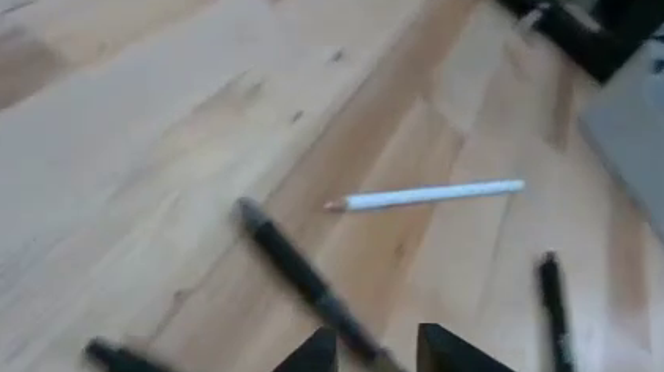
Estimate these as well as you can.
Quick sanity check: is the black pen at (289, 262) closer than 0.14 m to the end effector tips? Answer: yes
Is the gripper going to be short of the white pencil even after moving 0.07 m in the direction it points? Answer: yes
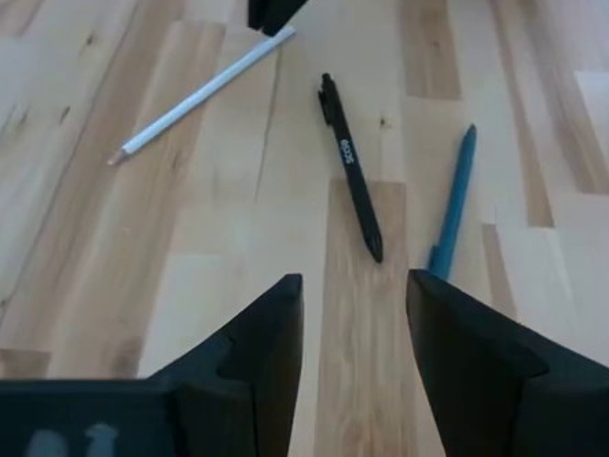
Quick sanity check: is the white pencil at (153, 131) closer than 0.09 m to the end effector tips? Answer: no
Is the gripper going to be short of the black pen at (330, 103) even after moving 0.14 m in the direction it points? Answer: yes
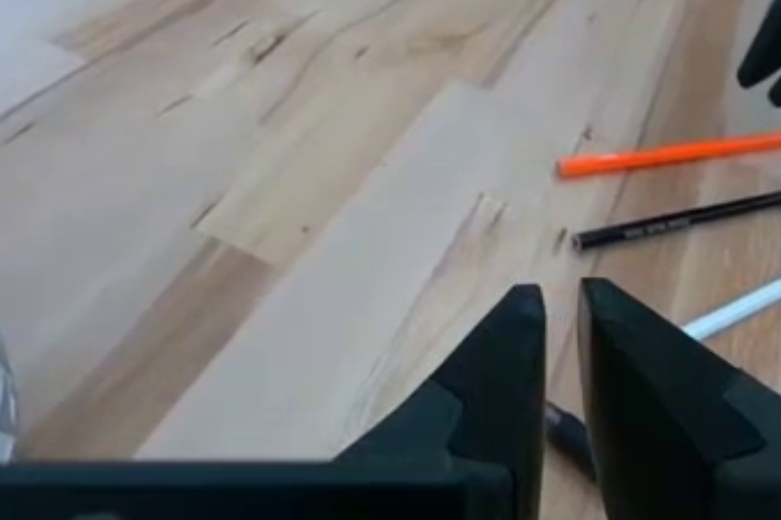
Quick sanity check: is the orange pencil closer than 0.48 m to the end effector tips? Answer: yes
